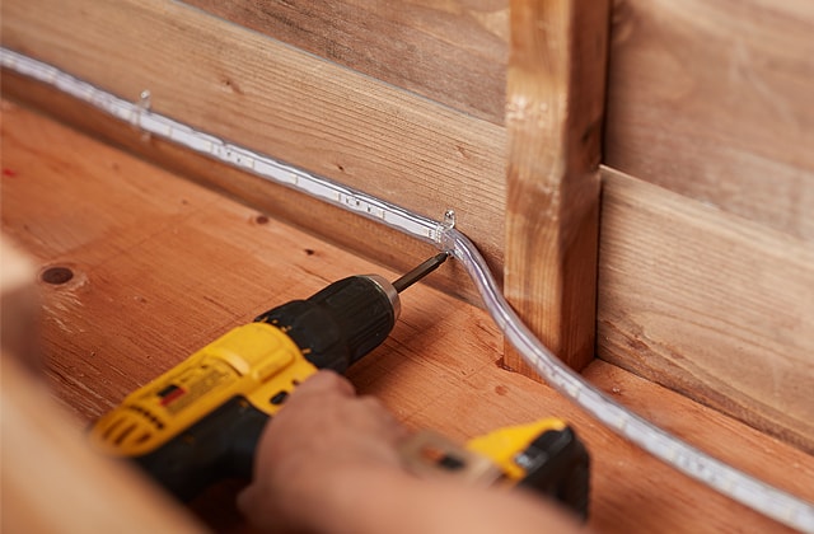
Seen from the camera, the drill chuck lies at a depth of 80 centimetres.
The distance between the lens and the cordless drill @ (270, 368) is 77 centimetres.
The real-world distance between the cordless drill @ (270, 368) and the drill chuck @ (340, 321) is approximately 5 centimetres.
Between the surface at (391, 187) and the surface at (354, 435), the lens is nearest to the surface at (354, 435).
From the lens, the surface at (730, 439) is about 80 centimetres away.
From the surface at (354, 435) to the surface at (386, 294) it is 14 centimetres.
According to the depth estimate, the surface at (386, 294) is 83 centimetres from the camera.
